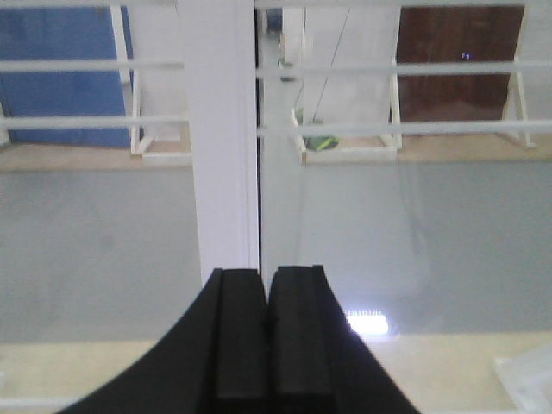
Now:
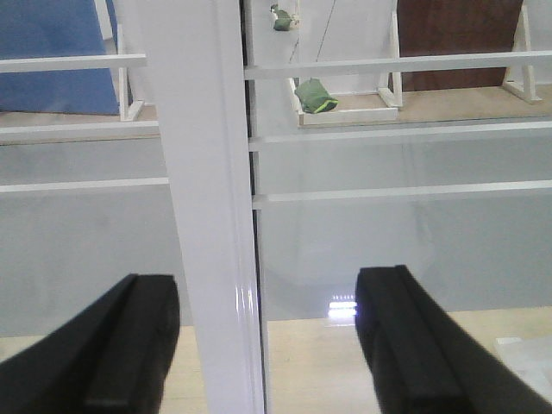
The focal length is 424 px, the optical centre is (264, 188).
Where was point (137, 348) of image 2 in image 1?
on the gripper
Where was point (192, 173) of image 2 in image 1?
[208, 99]
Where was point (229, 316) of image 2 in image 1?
[233, 246]
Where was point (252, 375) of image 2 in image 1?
hidden
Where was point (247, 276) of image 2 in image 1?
[251, 203]
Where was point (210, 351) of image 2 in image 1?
hidden
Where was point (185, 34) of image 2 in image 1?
out of view
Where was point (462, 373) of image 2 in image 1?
on the gripper
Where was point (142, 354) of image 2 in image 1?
on the gripper
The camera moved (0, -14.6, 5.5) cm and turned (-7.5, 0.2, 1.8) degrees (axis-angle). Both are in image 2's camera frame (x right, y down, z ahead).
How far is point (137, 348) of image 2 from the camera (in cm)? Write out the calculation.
In image 1: it moves with the camera, so can't triangulate
Depth by eye ≈ 8.6 cm
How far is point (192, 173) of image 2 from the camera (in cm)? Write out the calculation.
In image 1: (208, 99)
Lens distortion: small
With the camera's turn undone = (208, 99) rotated by (7.5, -0.2, -1.8) degrees = (201, 41)
Shift in y = 41 - 173 = -132 px
Pixels from centre = 41 - 188 = -147 px
Depth = (focal length × move down - pixels from centre × move ahead) / shift = (424 × (-14.6) - (-147) × 5.5) / (-132) = (-6190.4 - (-808.5)) / (-132) = -5381.9 / (-132) = 40.8 cm
